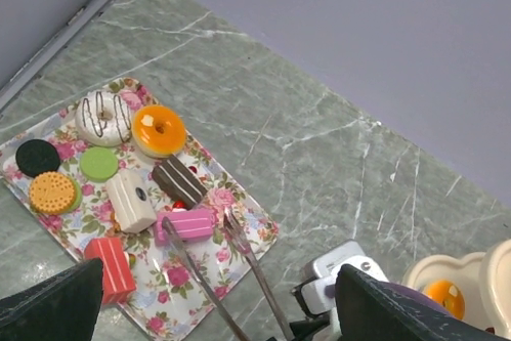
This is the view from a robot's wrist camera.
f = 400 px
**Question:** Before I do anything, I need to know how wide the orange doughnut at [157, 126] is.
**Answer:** Approximately 6.7 cm

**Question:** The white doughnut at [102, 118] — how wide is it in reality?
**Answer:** Approximately 6.4 cm

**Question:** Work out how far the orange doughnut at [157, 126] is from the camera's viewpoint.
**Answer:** Approximately 50.3 cm

